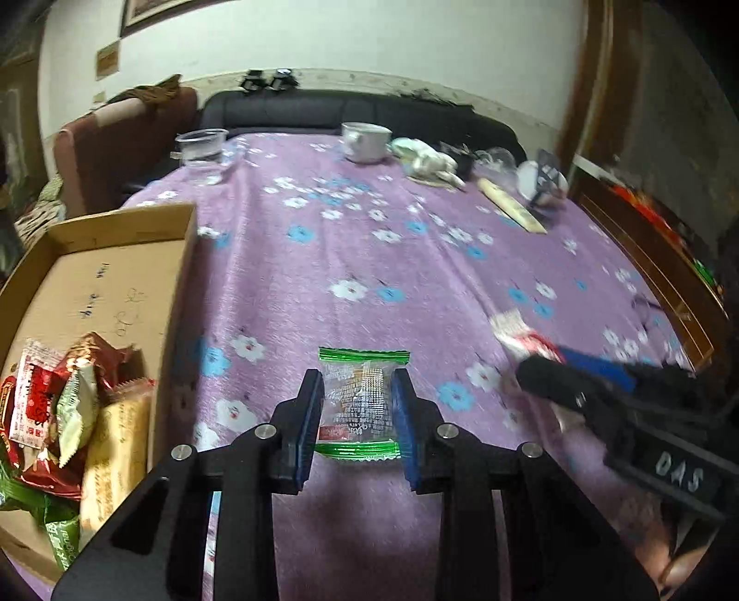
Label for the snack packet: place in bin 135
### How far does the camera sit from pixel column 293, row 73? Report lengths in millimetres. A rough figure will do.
about 1220 millimetres

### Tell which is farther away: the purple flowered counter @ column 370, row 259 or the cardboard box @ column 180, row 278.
the purple flowered counter

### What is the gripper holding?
A small clear packet with green edges

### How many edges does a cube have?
Twelve edges

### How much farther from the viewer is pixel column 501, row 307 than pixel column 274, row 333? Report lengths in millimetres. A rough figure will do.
about 49 millimetres

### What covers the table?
A purple cloth with white and blue flowers

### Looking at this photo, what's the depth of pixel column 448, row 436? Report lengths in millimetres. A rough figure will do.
about 75 millimetres

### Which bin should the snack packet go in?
The snack packet should go in bin 135.

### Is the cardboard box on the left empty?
No, it has several wrapped packets in it.

